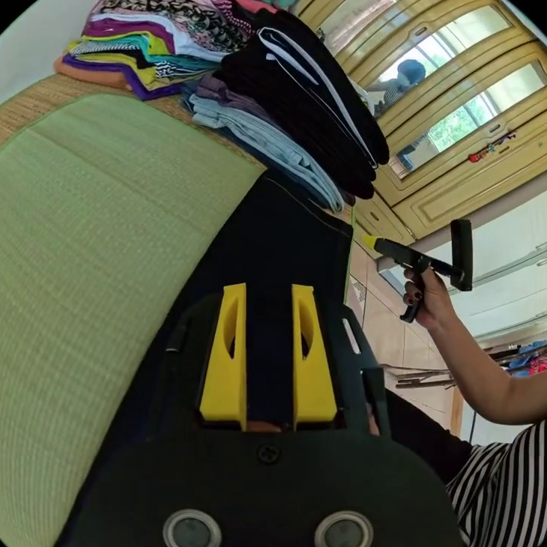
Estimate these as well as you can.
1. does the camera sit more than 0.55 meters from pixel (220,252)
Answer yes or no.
no
